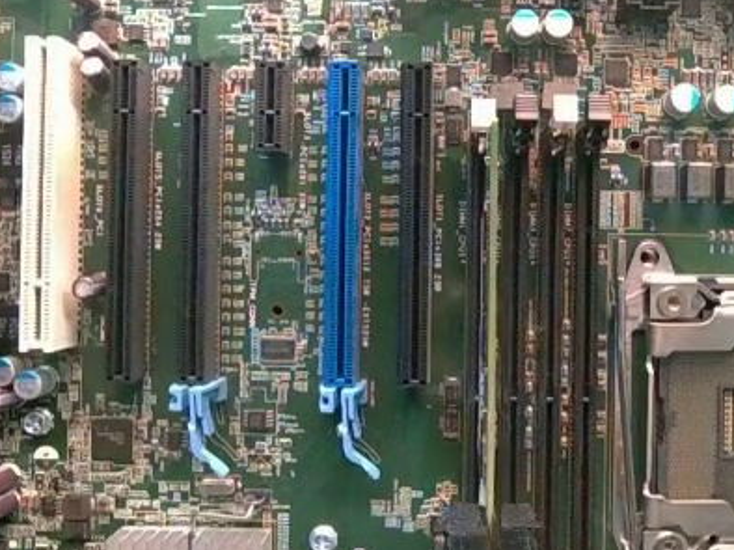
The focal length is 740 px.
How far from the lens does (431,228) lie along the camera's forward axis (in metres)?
0.211

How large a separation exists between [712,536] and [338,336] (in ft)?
0.401

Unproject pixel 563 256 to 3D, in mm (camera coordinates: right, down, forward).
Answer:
(57, -5, 207)

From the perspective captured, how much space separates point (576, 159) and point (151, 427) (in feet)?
0.477

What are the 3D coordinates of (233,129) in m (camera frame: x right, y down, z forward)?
(-0.038, -0.042, 0.218)

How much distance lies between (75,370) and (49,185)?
54mm

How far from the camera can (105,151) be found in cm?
22.2

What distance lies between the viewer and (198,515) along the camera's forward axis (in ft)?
0.727

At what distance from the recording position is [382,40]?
0.212m

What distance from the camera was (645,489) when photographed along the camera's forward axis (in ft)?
0.669

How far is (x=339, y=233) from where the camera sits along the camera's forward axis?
0.682 feet

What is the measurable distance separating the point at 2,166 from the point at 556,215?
0.525 ft

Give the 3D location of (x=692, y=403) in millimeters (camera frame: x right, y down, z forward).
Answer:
(94, 37, 203)

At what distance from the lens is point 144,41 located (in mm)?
219

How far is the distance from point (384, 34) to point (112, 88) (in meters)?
0.078

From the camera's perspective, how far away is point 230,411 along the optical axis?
0.724ft

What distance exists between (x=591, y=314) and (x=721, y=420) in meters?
0.049

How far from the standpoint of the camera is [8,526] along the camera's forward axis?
228 mm
